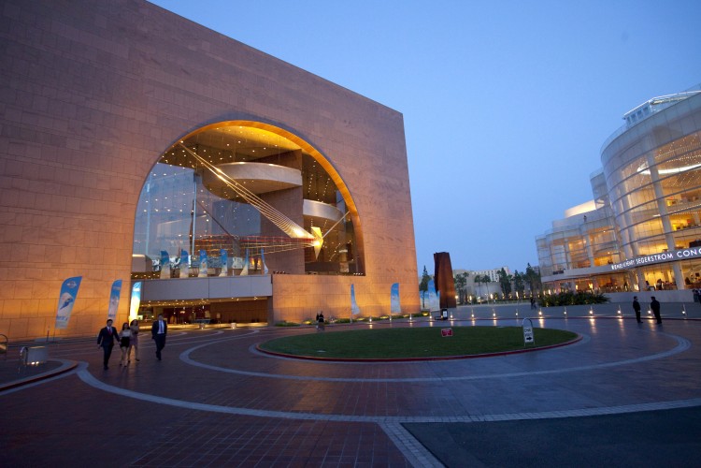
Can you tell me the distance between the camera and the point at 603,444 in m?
5.05

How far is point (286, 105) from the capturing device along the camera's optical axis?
1665 inches

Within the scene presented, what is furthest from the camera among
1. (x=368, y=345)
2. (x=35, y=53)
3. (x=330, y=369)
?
(x=35, y=53)

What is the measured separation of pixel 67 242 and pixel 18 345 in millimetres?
7211

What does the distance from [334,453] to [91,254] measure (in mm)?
29069

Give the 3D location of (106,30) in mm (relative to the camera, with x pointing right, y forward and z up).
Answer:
(-19910, 30578, 16560)

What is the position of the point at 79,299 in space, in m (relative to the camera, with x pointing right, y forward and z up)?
(-19.21, 26.66, -4.68)

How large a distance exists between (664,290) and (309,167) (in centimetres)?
4450

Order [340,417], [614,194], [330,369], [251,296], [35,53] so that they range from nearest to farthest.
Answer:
[340,417], [330,369], [35,53], [251,296], [614,194]

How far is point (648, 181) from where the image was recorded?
46.5 meters

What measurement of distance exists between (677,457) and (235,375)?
995cm

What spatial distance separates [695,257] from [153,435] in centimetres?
5233

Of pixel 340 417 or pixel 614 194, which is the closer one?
pixel 340 417

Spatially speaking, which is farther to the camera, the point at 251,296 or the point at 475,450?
the point at 251,296

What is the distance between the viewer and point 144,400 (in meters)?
8.38

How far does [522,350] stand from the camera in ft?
42.9

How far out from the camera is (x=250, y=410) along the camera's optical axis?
7.40 meters

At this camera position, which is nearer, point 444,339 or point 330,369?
point 330,369

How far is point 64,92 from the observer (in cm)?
2770

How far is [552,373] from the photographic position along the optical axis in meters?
9.48

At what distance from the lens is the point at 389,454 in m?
5.03

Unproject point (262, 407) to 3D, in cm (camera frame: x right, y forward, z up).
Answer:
(-179, 759, -351)

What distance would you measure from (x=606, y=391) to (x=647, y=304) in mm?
39573
